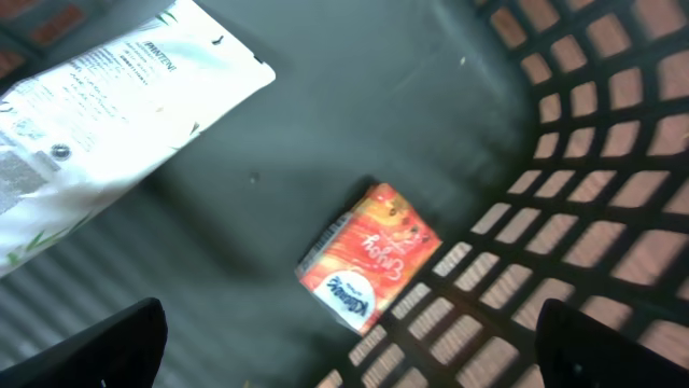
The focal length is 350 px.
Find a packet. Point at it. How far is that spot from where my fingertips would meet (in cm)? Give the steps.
Where the fingertips would meet: at (342, 319), depth ≈ 9.5 cm
Packet: at (364, 259), depth ≈ 20.3 cm
Ahead = object depth - fingertip depth = 20.3 - 9.5 = 10.8 cm
Right of the fingertips ≈ 1.1 cm
Down from the fingertips ≈ 0.3 cm
Distance = √(ahead² + right² + down²) = √(10.8² + 1.1² + 0.3²) = 10.9 cm
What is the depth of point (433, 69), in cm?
23.0
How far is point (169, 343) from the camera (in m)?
0.204
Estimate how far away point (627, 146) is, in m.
0.175
